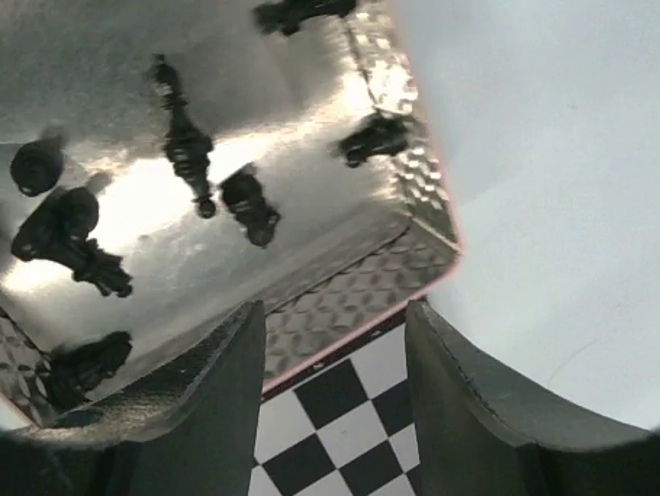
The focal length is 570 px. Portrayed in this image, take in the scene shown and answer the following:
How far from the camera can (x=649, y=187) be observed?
32.3 centimetres

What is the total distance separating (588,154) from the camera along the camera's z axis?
298 mm

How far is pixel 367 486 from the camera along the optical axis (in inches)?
12.47

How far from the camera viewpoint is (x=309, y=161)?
243 mm

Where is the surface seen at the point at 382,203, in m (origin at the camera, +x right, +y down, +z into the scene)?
(0.024, -0.020, 0.261)

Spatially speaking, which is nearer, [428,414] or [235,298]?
[428,414]

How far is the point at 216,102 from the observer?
220 millimetres

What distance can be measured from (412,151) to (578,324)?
0.19 metres

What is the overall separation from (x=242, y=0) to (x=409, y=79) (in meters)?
0.07

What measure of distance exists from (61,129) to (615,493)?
20.9cm

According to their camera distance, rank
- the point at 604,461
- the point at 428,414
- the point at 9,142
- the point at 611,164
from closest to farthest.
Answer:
the point at 604,461 < the point at 428,414 < the point at 9,142 < the point at 611,164

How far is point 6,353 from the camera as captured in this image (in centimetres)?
20.4

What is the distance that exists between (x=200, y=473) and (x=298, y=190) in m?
0.18

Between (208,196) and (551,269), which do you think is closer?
(208,196)

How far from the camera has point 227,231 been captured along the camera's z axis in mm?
242

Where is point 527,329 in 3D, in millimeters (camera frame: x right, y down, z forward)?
(117, 48, 333)

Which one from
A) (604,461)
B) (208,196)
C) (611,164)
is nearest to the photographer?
(604,461)

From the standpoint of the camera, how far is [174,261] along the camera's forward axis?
0.24 m

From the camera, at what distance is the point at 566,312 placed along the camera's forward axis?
1.114 feet

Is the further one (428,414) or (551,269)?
(551,269)

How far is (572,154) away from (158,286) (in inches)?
8.50

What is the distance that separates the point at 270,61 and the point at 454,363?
0.16 meters

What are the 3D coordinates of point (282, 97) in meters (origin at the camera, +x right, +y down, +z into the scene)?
(-0.019, -0.060, 0.229)
